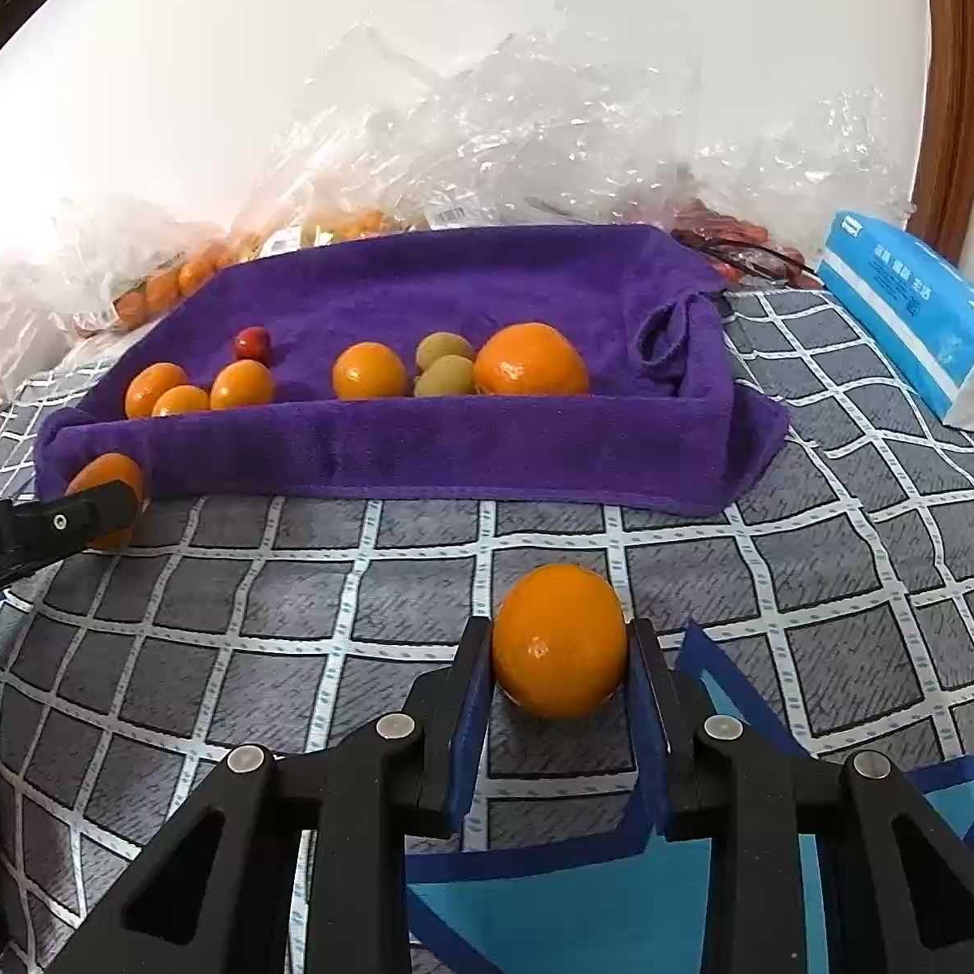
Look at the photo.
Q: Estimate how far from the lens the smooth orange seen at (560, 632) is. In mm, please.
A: Approximately 103 millimeters.
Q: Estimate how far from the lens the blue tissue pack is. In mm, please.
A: Approximately 177 millimeters.
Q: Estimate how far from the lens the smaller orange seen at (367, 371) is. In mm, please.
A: Approximately 186 millimeters.
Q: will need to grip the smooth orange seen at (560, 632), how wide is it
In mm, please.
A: Approximately 29 millimeters.
